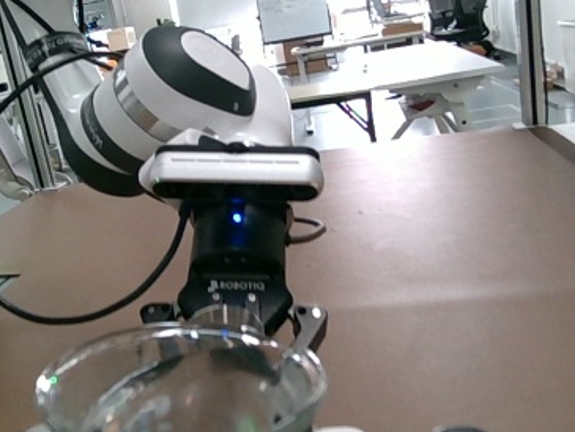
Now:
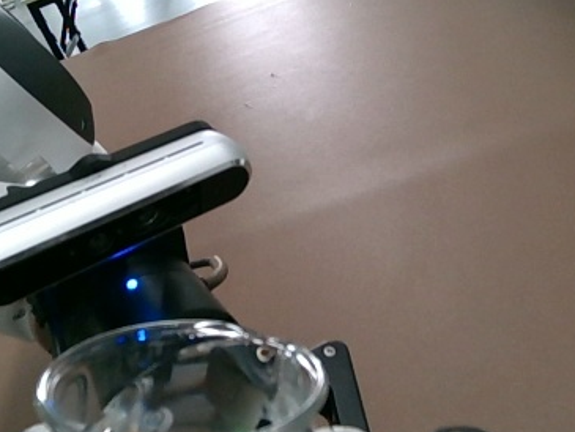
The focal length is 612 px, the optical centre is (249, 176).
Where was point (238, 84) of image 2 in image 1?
[331, 213]
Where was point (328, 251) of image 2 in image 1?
[357, 335]
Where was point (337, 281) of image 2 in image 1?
[356, 354]
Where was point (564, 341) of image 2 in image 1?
[498, 420]
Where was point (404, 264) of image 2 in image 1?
[407, 354]
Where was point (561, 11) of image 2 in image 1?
out of view
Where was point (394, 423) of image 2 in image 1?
out of view
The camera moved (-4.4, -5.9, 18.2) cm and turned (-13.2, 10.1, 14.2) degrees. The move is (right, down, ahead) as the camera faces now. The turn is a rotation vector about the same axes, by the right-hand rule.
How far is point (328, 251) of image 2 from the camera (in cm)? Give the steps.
Match in image 1: (357, 335)
Lens distortion: small
With the camera's turn undone = (357, 335) rotated by (13.2, -10.1, -14.2) degrees = (264, 173)
Parallax in y = 173 − 251 = -78 px
Pixels from centre = 173 − 176 = -3 px
Depth = (focal length × move down − pixels from centre × move ahead) / parallax = (612 × (-5.9) − (-3) × 18.2) / (-78) = (-3610.8 − (-54.6)) / (-78) = -3556.2 / (-78) = 45.6 cm
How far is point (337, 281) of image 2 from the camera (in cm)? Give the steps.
Match in image 1: (356, 354)
Lens distortion: small
With the camera's turn undone = (356, 354) rotated by (13.2, -10.1, -14.2) degrees = (267, 191)
Parallax in y = 191 − 281 = -90 px
Pixels from centre = 191 − 176 = 15 px
Depth = (focal length × move down − pixels from centre × move ahead) / parallax = (612 × (-5.9) − 15 × 18.2) / (-90) = (-3610.8 − 273) / (-90) = -3883.8 / (-90) = 43.2 cm
